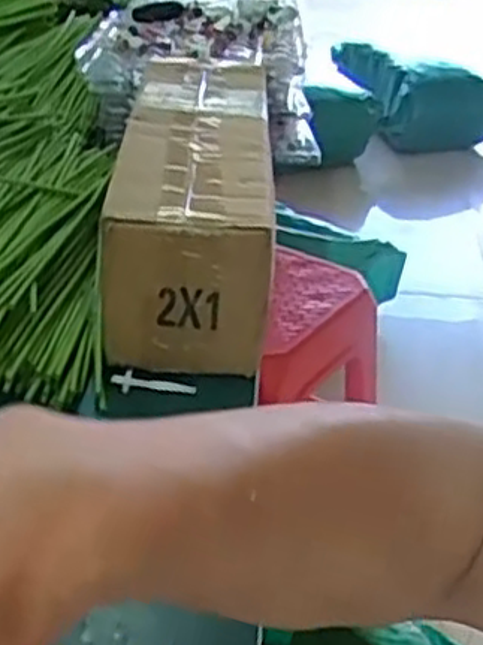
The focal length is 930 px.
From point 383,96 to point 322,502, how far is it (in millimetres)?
2230

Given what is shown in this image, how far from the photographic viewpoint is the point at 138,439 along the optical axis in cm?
25.5

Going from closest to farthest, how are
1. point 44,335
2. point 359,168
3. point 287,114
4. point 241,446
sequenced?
point 241,446
point 44,335
point 287,114
point 359,168

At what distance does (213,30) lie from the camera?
109.4 cm

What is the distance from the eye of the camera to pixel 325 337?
4.269 feet

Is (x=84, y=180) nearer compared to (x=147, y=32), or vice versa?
(x=84, y=180)

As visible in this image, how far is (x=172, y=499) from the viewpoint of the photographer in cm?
24.1

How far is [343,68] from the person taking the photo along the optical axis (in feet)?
8.06

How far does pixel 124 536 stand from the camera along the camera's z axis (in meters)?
0.22

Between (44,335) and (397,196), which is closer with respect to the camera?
(44,335)

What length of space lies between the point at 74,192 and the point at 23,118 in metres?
0.10

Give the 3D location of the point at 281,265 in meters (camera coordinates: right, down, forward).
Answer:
(0.057, -0.081, 1.348)

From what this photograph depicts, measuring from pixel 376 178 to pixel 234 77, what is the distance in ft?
5.76

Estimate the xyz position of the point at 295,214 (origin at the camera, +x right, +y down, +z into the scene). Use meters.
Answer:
(0.114, -0.230, 2.012)

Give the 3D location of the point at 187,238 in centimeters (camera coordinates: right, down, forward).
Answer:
(-3.8, -5.9, 65.8)

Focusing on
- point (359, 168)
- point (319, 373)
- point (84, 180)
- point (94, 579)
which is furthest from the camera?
point (359, 168)

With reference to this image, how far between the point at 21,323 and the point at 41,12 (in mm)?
572

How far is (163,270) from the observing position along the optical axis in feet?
2.20

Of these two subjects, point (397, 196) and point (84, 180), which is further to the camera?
point (397, 196)

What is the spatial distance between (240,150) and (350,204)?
2.00m

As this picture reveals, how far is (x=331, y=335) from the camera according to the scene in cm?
131.4

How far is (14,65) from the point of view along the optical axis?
3.570 feet

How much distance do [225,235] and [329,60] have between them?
7.152 ft
